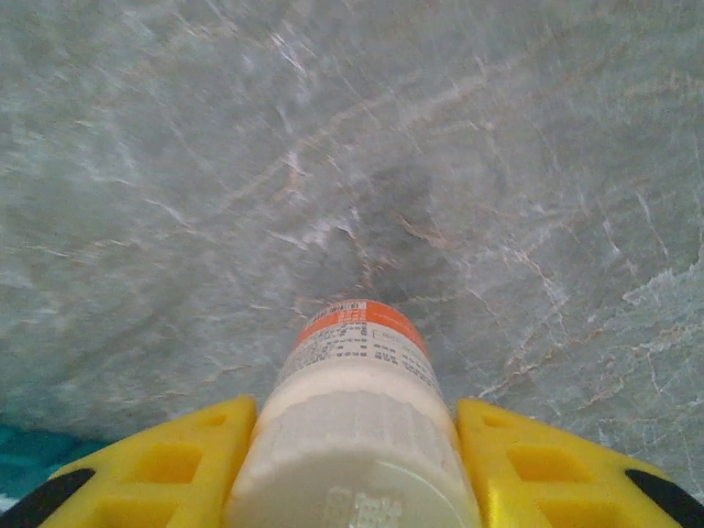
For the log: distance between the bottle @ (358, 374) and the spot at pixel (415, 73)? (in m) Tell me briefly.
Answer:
About 0.122m apart.
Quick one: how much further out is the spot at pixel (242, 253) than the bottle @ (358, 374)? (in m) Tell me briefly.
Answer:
About 0.093m.
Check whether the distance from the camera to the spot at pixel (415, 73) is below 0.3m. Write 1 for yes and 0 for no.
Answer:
1
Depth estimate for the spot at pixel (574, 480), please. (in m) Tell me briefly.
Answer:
Estimated at 0.070m.
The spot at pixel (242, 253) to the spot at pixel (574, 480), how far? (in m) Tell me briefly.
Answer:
About 0.139m, straight-line.
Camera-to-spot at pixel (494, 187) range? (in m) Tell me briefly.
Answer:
0.163m from the camera.
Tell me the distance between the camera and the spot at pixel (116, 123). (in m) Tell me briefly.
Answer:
Maybe 0.172m.
